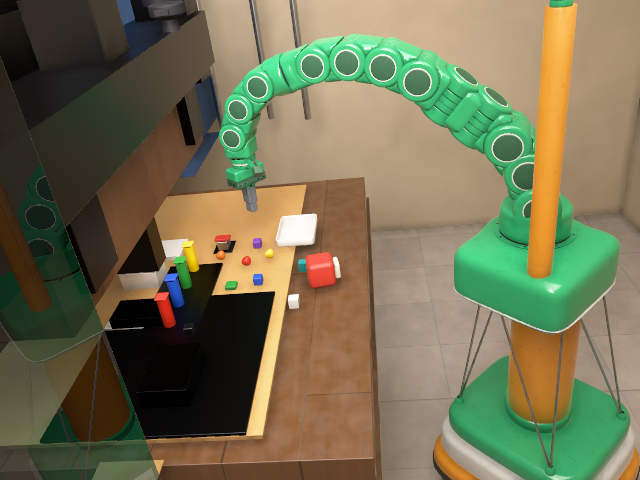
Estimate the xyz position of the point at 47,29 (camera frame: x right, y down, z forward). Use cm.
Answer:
(-55.7, -43.0, 118.5)

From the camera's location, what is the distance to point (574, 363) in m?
1.50

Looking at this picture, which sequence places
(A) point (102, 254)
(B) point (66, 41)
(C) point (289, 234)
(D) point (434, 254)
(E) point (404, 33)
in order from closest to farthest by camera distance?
1. (A) point (102, 254)
2. (B) point (66, 41)
3. (C) point (289, 234)
4. (E) point (404, 33)
5. (D) point (434, 254)

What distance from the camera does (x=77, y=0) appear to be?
1154 millimetres

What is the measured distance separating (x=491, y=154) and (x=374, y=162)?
5.902 feet

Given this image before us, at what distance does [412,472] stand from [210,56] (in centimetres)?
148.1

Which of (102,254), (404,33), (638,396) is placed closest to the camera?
(102,254)

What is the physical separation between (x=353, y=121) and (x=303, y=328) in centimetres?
183.9

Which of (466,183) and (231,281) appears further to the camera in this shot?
(466,183)

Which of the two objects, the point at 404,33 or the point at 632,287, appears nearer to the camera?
the point at 632,287

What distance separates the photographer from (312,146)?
304.8 cm

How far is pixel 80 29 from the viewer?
3.878 ft

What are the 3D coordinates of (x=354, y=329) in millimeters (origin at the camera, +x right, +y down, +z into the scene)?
(78, 202, 1307)

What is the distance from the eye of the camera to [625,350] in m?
2.24

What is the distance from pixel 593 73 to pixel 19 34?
249.3 cm

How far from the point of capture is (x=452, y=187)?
3123mm

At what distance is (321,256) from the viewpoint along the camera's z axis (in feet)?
4.81

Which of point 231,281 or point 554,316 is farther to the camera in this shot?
point 231,281

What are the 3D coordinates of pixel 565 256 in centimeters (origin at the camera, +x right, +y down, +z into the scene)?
(55.3, 3.7, 130.5)

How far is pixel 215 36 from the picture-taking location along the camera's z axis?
279.5cm

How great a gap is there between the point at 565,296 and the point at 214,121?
7.230 feet

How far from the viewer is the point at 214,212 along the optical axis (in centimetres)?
189.8

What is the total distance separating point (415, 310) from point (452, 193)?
0.83 metres
